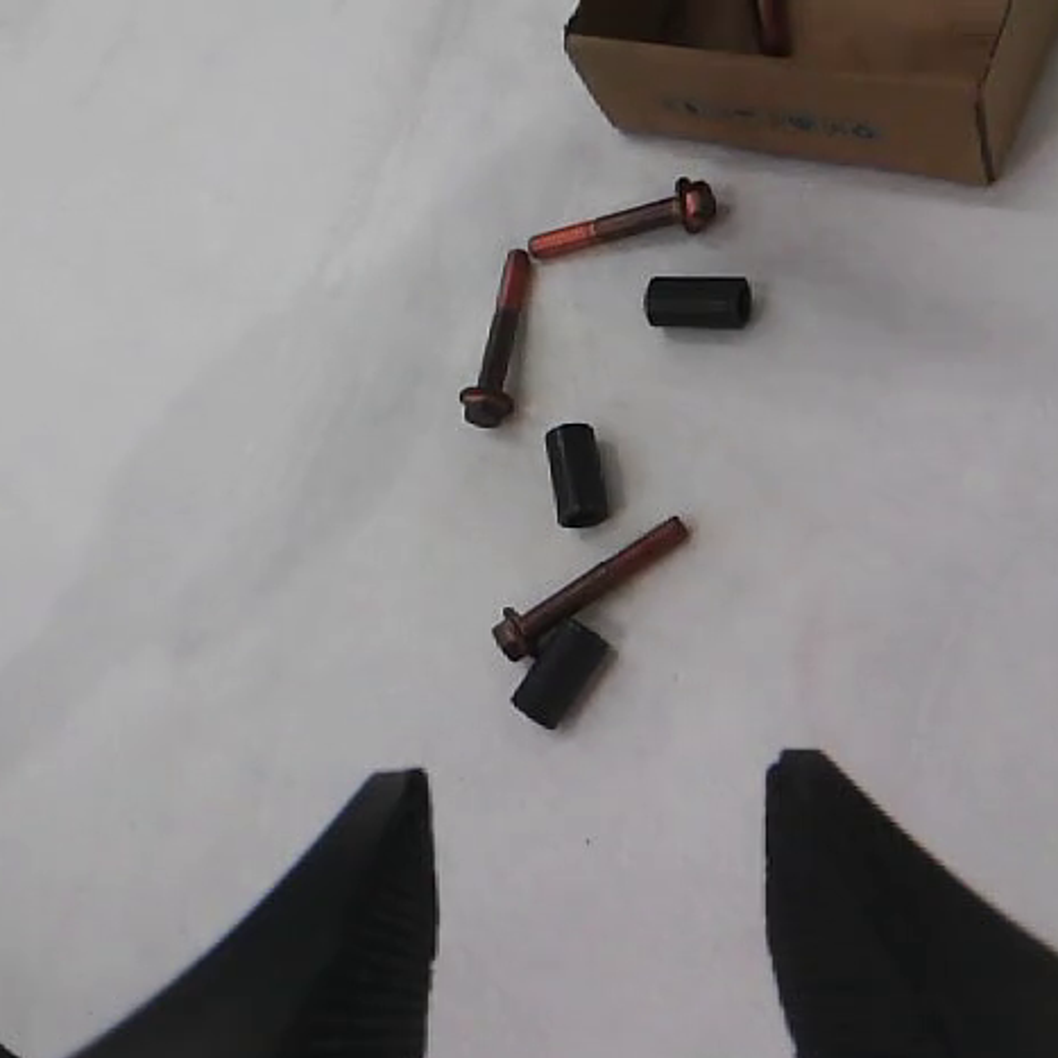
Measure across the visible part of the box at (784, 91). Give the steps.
Real size ≈ 14.3 cm
Edges: (592, 91), (1031, 91)
Size in the image = 1031 − 592 = 439 px
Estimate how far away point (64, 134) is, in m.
0.550
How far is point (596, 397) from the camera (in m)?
0.379
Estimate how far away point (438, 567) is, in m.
0.388
